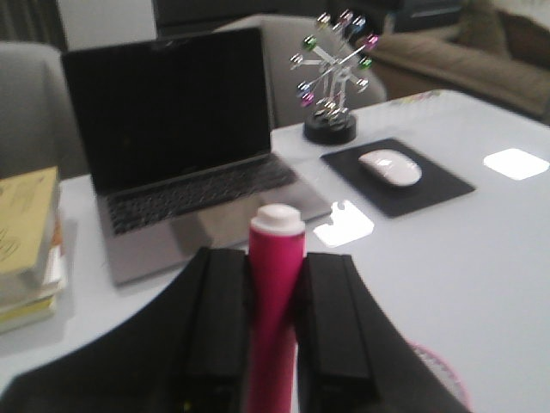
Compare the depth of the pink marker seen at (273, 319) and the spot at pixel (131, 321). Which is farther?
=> the pink marker seen at (273, 319)
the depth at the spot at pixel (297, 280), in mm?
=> 111 mm
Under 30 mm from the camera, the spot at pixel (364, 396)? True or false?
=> false
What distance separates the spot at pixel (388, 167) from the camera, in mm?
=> 664 mm
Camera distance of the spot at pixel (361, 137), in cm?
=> 81.4 cm
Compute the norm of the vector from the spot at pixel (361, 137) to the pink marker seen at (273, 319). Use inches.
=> 28.9 in
